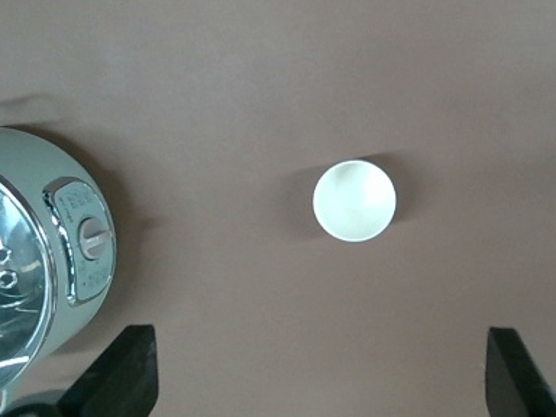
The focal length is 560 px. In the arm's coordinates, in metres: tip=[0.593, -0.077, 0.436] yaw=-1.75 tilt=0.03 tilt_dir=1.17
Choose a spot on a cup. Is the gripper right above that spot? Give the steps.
Cup: pixel (354, 196)
Spot straight below the gripper: (358, 175)
Error right in the image: about -0.005 m
Error up in the image: about -0.021 m
Image right, in the arm's axes = (cos(yaw), sin(yaw)) = (cos(-1.75), sin(-1.75)) = (-0.178, -0.984)
Image up, in the arm's axes = (-sin(yaw), cos(yaw)) = (0.984, -0.178)
Move = error right * image right + error up * image up = -0.005 * (-0.178, -0.984) + (-0.021) * (0.984, -0.178) = (-0.020, 0.009) m
New position = tip + move = (0.593, -0.077) + (-0.020, 0.009) = (0.573, -0.068) m
Length of the move = sqrt((-0.020)^2 + 0.009^2) = 0.022 m
Lined up (within 0.02 m)? 0.022 >= 0.02, so no
